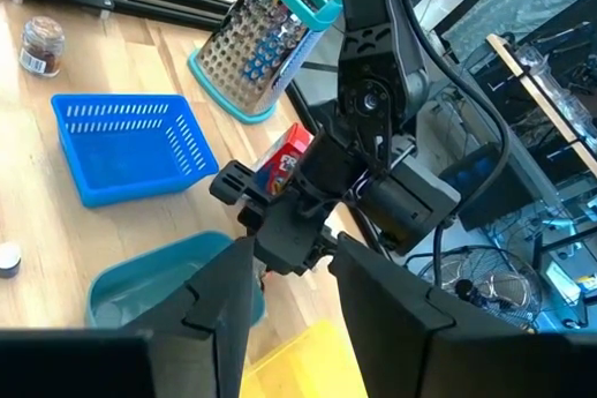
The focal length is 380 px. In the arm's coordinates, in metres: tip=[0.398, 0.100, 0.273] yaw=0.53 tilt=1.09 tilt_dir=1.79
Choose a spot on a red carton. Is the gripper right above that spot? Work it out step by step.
Red carton: at (277, 163)
Where the gripper would land: (97, 391)
Gap right in the picture ≈ 0.128 m
Gap up in the picture ≈ 0.247 m
Picture right, in the arm's axes = (cos(yaw), sin(yaw)) = (cos(0.53), sin(0.53)) = (0.863, 0.506)
Picture up, in the arm's axes = (-sin(yaw), cos(yaw)) = (-0.506, 0.863)
Move = gap right × picture right + gap up × picture up = 0.128 × (0.863, 0.506) + 0.247 × (-0.506, 0.863) = (-0.015, 0.278) m
Goal = tip + move = (0.398, 0.100) + (-0.015, 0.278) = (0.383, 0.378) m
Distance to move = √((-0.015)² + 0.278²) = 0.278 m
Lined up (within 0.02 m)? 0.278 ≥ 0.02, so no
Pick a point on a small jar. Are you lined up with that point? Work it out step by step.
Small jar: at (43, 37)
Where the gripper would land: (97, 391)
Gap right in the picture ≈ -0.151 m
Gap up in the picture ≈ 0.314 m
Picture right, in the arm's axes = (cos(yaw), sin(yaw)) = (cos(0.53), sin(0.53)) = (0.863, 0.506)
Picture up, in the arm's axes = (-sin(yaw), cos(yaw)) = (-0.506, 0.863)
Move = gap right × picture right + gap up × picture up = -0.151 × (0.863, 0.506) + 0.314 × (-0.506, 0.863) = (-0.289, 0.195) m
Goal = tip + move = (0.398, 0.100) + (-0.289, 0.195) = (0.109, 0.295) m
Distance to move = √((-0.289)² + 0.195²) = 0.349 m
Lined up (within 0.02 m)? 0.349 ≥ 0.02, so no
